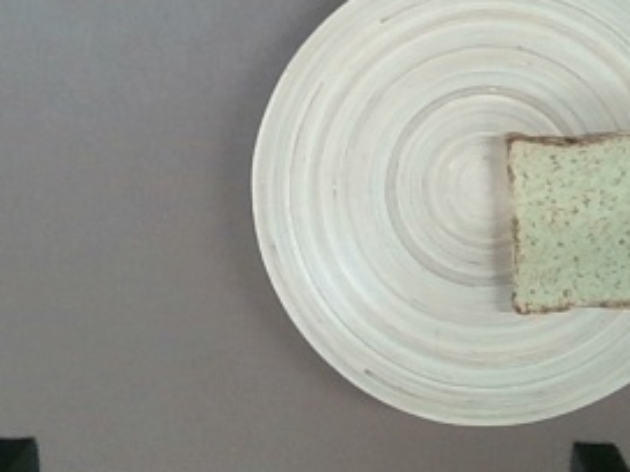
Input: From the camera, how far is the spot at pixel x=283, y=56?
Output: 59.4 centimeters.
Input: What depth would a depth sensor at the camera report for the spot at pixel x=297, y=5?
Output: 58.6 centimeters.
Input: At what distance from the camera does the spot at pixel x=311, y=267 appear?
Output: 59.0 centimeters.
